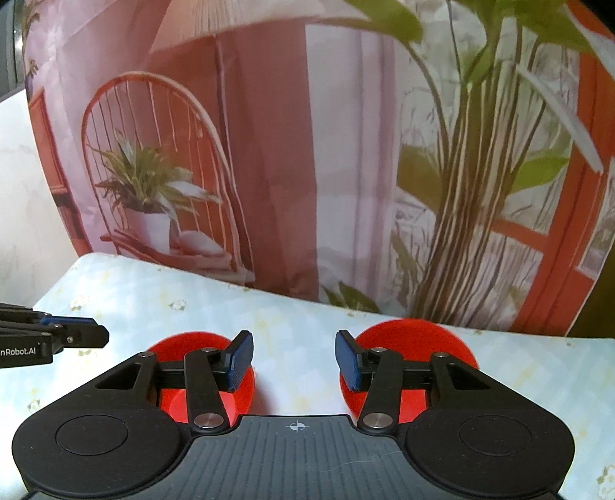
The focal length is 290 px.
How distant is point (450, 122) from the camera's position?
220 mm

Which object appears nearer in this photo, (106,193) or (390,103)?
(390,103)

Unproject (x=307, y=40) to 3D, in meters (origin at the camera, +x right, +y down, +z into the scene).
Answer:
(0.011, -0.229, 0.221)

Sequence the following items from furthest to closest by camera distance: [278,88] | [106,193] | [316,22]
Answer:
[106,193] → [278,88] → [316,22]

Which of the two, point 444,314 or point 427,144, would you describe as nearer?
point 427,144

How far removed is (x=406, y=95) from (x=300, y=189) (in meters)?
0.169

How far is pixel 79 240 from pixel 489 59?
3.192ft

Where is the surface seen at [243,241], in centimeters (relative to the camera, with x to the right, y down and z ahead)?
(-8.1, -4.2, 43.6)

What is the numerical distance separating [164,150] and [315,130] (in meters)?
0.240

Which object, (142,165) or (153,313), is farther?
(142,165)

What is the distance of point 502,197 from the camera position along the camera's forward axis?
9.24 inches

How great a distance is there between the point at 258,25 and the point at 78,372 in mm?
451

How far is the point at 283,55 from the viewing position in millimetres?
239

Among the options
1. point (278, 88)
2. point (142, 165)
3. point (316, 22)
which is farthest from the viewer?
point (142, 165)

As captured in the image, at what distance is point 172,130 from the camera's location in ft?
1.148

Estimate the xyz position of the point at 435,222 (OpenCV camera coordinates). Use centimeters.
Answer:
(15.3, -5.2, 28.8)

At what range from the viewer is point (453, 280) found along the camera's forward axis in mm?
320

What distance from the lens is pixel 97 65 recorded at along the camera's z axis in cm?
31.0

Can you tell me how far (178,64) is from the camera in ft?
0.916

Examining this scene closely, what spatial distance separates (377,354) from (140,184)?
0.495 meters

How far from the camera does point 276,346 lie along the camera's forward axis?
300 mm

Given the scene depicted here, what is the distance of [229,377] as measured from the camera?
0.087 m

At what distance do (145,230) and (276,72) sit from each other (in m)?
0.395
